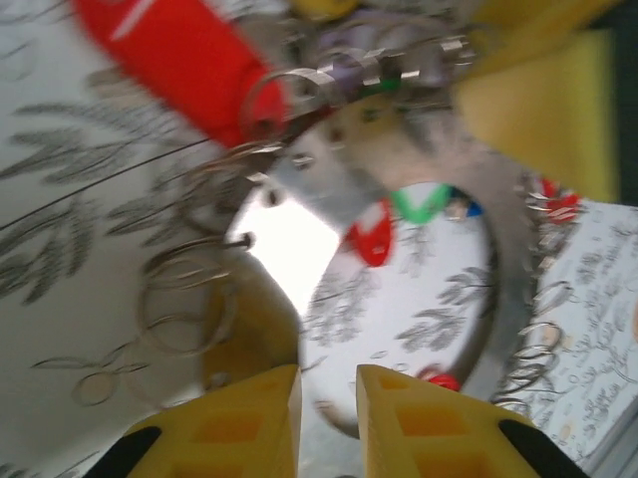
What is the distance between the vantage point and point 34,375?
0.084m

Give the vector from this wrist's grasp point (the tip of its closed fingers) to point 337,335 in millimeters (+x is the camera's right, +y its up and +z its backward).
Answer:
(3, 4, -28)

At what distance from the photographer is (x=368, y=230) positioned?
0.380 ft

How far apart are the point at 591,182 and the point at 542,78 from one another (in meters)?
0.023

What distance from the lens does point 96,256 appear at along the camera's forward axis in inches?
3.38

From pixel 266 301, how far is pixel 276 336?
10mm

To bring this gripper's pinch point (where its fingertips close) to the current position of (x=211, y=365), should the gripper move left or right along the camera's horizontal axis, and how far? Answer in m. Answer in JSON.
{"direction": "left", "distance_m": 0.031}

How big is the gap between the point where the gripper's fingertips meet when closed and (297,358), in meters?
0.012

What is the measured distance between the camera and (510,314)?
163 mm

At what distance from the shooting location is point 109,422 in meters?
0.093

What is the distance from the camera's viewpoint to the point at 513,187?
145 mm

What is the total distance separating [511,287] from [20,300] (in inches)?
6.39

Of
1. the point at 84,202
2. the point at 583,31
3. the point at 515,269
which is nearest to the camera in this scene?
the point at 583,31

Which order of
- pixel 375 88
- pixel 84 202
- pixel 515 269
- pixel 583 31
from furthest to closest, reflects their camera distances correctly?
pixel 515 269 → pixel 375 88 → pixel 84 202 → pixel 583 31

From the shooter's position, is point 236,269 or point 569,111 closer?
point 569,111

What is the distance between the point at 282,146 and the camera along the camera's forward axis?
0.093 m

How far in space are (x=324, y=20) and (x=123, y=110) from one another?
5.4 centimetres

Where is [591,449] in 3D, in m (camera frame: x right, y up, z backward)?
(0.159, -0.124, -0.226)

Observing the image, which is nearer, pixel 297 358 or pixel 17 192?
pixel 17 192

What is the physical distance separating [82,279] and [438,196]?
10.5 cm

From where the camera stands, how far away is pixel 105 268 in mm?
87

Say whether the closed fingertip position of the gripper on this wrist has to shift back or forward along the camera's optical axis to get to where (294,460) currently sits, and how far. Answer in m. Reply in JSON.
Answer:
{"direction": "back", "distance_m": 0.018}

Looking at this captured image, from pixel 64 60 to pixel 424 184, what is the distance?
9.9 centimetres

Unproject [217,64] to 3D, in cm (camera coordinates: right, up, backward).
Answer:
(-2.2, 3.7, -8.2)

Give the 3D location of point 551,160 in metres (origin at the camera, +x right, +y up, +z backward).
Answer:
(0.048, 0.016, -0.080)

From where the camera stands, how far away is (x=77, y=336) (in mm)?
87

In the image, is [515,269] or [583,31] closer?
[583,31]
